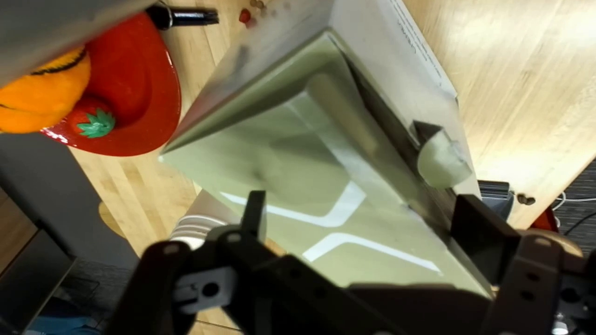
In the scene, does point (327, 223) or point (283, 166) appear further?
point (327, 223)

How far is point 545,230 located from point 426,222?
0.925m

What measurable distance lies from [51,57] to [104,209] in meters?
1.279

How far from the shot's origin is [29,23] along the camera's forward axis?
0.325 feet

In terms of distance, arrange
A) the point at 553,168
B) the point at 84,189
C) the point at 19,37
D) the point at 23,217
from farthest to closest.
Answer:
the point at 23,217 > the point at 84,189 > the point at 553,168 > the point at 19,37

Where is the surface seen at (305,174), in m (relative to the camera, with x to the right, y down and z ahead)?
(0.003, 0.003, 0.152)

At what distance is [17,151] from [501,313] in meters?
2.796

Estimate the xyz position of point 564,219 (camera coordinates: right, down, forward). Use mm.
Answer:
(1302, 255, 1676)

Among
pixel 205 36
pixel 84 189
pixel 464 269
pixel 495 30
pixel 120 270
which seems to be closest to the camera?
pixel 464 269

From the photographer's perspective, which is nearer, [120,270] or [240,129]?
[240,129]

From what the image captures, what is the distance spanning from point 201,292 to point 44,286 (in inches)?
145.94

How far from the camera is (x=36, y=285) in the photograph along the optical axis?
289.4 cm

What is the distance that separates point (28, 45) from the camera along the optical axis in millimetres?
104

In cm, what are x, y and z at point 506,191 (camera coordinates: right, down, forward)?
(21.5, 2.5, 35.3)

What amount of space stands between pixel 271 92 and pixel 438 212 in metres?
0.096

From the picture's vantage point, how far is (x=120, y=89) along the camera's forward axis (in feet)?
1.188

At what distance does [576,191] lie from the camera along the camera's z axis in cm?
153.2

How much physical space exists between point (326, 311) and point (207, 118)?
0.105 metres

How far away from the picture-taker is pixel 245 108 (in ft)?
0.468

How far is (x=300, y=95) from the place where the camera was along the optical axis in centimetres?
12.0

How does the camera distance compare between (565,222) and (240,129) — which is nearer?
(240,129)

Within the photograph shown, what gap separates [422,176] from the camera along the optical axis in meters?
0.148

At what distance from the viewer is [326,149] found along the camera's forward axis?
0.135 meters
